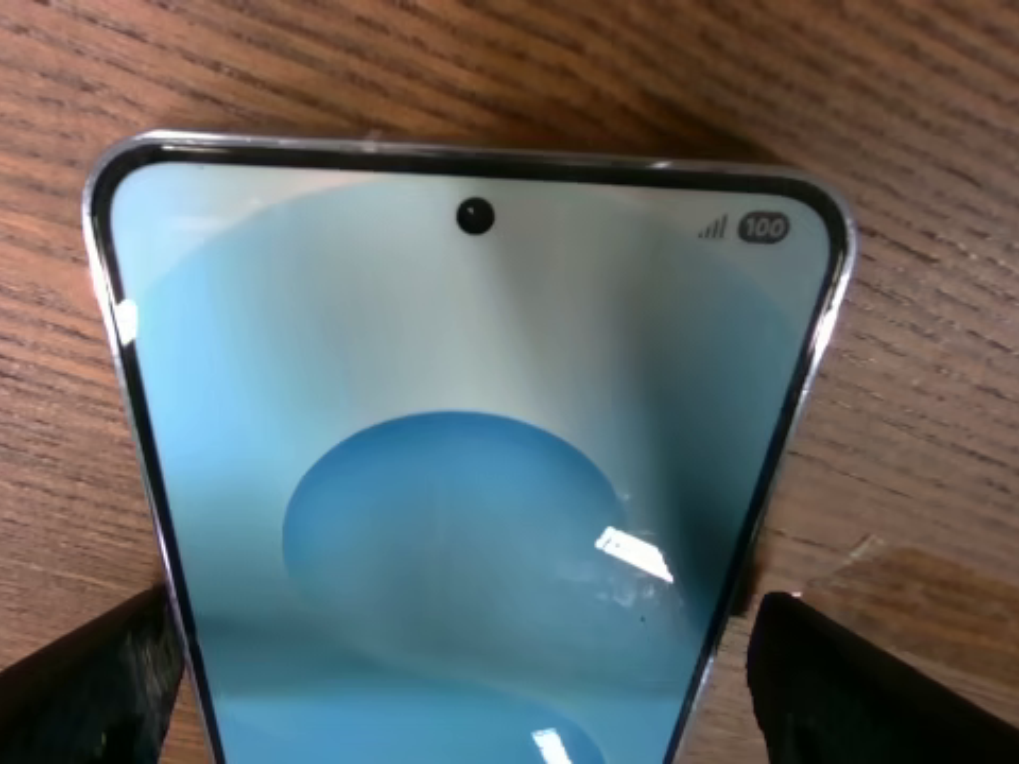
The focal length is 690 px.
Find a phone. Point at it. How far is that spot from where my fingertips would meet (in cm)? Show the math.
Where the fingertips would meet: at (469, 627), depth: about 9.5 cm
Phone: at (468, 349), depth: about 7.0 cm
Ahead = object depth - fingertip depth = 7.0 - 9.5 = -2.5 cm
Right of the fingertips: about 0.0 cm
Down from the fingertips: about -3.7 cm
Total distance = sqrt(ahead^2 + right^2 + down^2) = sqrt((-2.5)^2 + 0.0^2 + (-3.7)^2) = 4.5 cm
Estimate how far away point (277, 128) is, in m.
0.066
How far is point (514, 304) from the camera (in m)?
0.068
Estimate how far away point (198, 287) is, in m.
0.067
